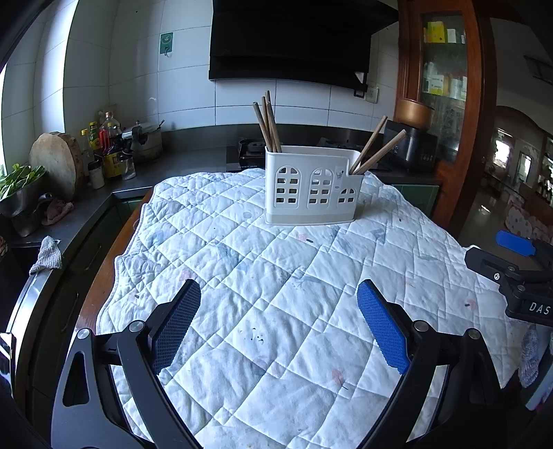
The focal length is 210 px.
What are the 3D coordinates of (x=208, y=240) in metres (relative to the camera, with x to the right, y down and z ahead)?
(-0.126, 0.031, 0.368)

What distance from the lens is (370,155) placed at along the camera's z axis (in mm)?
1076

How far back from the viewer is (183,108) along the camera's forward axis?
37.11 inches

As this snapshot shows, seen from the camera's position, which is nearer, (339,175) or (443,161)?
(339,175)

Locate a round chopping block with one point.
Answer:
(59, 162)

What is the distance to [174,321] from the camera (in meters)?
0.076

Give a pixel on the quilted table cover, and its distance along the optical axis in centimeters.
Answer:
(277, 276), 30.2 centimeters

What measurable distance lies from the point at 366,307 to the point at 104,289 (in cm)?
37.1

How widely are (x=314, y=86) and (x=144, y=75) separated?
0.963m

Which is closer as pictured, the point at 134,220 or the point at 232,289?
the point at 232,289

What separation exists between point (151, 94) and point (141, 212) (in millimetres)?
876

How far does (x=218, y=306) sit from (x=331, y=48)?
1.250 metres

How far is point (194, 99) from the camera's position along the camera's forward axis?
933 millimetres

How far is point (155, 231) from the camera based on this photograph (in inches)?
14.79

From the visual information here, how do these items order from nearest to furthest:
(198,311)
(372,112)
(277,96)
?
(198,311) → (277,96) → (372,112)

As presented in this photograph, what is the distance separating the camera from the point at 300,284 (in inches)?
11.47

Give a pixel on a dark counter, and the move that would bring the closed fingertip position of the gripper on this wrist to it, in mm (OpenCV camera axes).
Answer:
[180, 162], offset (-433, -300, 707)

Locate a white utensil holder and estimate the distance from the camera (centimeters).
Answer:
(313,185), 37.9 centimeters

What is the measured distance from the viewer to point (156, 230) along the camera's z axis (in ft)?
1.240

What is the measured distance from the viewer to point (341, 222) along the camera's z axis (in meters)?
0.436

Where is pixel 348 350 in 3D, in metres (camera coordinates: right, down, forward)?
(0.079, 0.145, 0.202)
